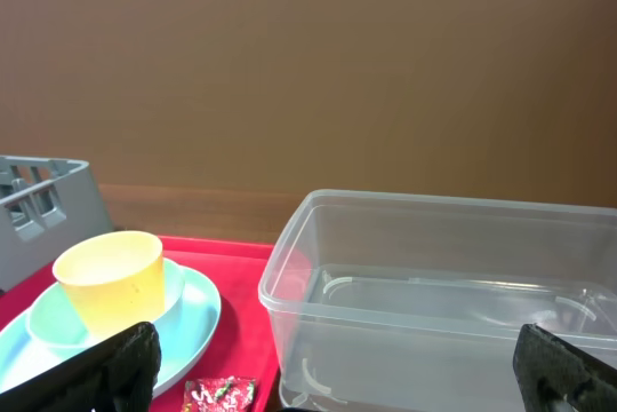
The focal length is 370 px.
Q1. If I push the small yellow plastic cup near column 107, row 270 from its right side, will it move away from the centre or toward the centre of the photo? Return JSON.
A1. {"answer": "away from the centre"}

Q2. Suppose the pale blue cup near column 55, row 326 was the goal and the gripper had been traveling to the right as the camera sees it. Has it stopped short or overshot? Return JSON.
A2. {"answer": "overshot"}

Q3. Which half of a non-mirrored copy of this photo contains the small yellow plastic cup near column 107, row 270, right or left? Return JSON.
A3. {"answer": "left"}

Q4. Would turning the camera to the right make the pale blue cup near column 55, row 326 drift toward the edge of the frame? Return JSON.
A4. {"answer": "yes"}

